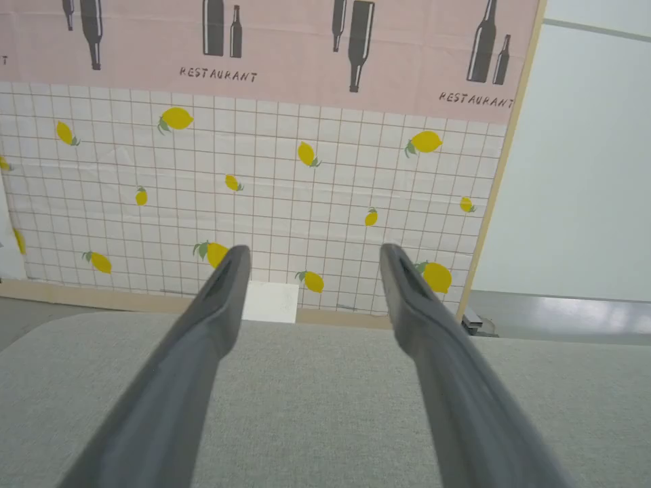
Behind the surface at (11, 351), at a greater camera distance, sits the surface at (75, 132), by 15.9 inches.
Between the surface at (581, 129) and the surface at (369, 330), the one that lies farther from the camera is the surface at (581, 129).
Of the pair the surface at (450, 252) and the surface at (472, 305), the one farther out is the surface at (472, 305).
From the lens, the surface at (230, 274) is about 3.7 inches away.
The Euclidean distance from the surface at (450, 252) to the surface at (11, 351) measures 34.6 inches.
